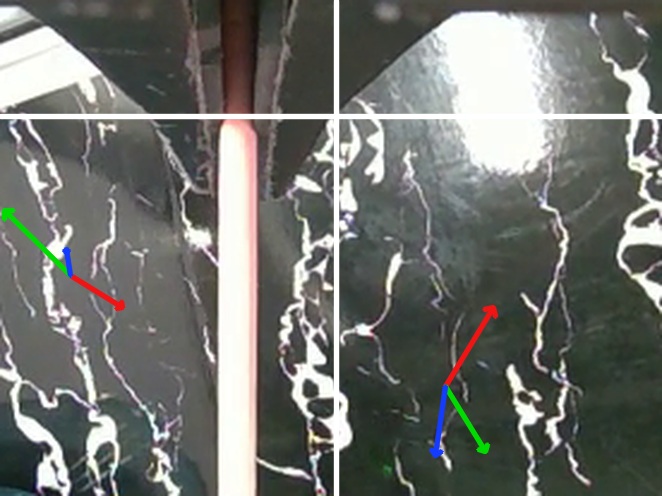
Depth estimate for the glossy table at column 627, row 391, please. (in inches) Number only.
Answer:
15.6
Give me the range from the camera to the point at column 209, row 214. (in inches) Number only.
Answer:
17.6
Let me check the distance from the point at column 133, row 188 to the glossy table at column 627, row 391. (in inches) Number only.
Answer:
9.6
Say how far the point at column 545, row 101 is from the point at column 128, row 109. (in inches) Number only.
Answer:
7.7
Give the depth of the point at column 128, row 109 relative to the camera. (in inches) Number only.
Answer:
17.8
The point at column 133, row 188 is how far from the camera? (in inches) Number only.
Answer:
18.1
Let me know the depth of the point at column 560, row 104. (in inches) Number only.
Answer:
15.3
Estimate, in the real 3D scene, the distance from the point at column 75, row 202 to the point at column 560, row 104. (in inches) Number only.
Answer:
9.4
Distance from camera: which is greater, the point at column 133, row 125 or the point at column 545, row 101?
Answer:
point at column 133, row 125
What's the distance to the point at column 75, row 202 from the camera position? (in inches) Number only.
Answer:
18.5
